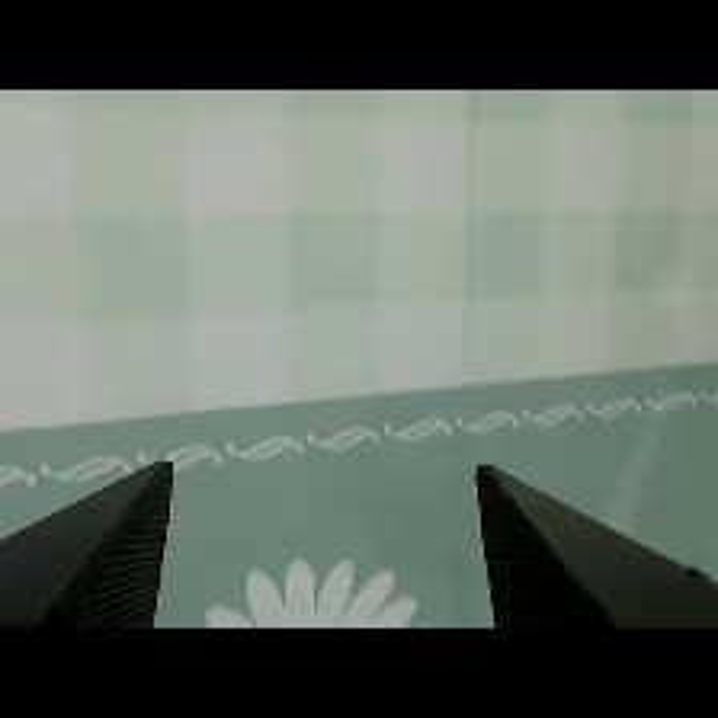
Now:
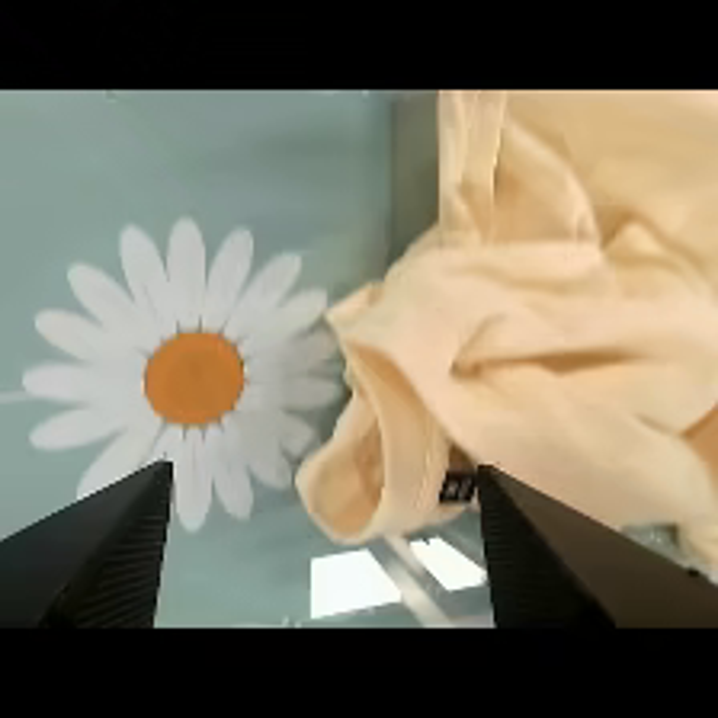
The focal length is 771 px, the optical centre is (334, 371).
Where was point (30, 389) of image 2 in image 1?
out of view
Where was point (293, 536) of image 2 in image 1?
out of view
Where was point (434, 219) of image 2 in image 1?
hidden
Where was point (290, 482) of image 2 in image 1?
out of view
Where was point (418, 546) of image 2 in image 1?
out of view
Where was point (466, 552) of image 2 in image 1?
out of view
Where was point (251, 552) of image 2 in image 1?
out of view
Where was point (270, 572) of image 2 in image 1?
out of view
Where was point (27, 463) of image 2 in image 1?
out of view
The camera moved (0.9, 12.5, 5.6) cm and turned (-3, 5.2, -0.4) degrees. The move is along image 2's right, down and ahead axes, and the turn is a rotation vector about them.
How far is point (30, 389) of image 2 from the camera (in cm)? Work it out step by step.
Same point in image 1: out of view, so can't triangulate
Estimated depth ≈ 26.1 cm
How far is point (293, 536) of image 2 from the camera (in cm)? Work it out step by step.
Same point in image 1: out of view, so can't triangulate
Estimated depth ≈ 31.5 cm
